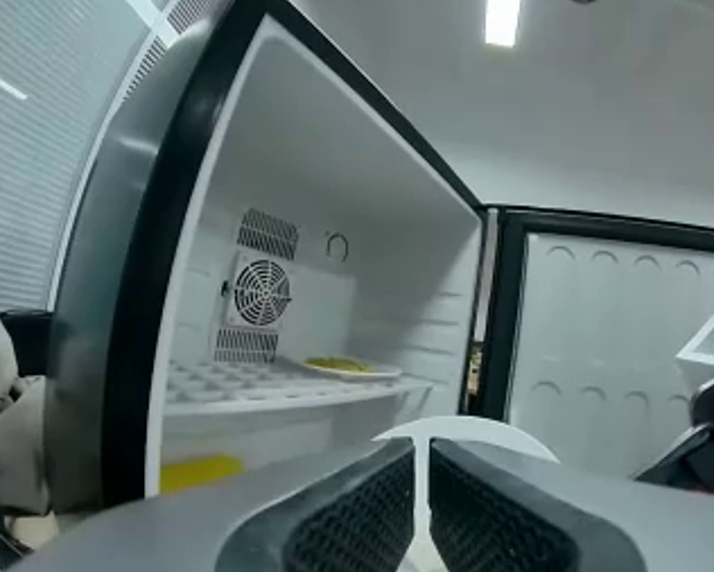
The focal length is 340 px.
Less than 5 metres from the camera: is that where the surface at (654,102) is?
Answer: yes
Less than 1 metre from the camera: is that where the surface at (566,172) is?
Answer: no
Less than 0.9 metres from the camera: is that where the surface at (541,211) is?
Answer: yes
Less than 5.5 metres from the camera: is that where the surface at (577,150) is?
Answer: yes
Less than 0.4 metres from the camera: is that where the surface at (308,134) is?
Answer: yes
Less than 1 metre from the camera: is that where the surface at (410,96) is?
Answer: no
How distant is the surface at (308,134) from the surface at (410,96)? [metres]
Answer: 3.2
